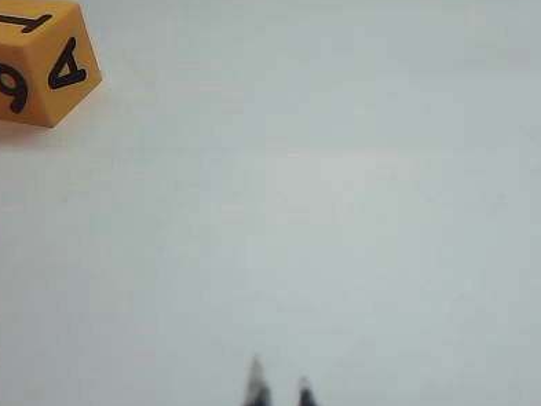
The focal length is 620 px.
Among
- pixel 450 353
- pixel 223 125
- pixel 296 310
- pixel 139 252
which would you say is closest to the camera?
pixel 450 353

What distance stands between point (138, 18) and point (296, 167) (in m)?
0.204

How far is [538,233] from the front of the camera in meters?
0.263

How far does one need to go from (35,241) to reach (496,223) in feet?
0.663

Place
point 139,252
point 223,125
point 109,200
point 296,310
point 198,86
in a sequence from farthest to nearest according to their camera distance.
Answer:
point 198,86
point 223,125
point 109,200
point 139,252
point 296,310

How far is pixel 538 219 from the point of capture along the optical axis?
269mm

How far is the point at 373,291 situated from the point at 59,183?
0.163 m

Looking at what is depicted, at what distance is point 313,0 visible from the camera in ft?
1.466

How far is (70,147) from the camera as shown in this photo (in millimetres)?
338

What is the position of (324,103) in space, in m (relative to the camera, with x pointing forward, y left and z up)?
(0.348, -0.030, 0.056)

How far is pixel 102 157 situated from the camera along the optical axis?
330mm

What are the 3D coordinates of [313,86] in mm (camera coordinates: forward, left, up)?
(364, -25, 69)

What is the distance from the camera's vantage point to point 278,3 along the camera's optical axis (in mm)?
447

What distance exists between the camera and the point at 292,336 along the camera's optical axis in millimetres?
238

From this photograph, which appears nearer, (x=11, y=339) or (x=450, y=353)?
(x=450, y=353)

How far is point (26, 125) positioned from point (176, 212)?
11.7cm

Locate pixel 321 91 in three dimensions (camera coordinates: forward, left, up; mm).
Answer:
(358, -29, 65)

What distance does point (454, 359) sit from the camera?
224 mm

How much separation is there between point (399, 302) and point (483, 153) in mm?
104

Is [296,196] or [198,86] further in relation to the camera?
[198,86]

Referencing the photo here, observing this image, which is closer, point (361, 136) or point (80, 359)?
point (80, 359)

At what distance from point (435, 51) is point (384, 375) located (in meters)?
0.232

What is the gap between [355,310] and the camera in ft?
0.801
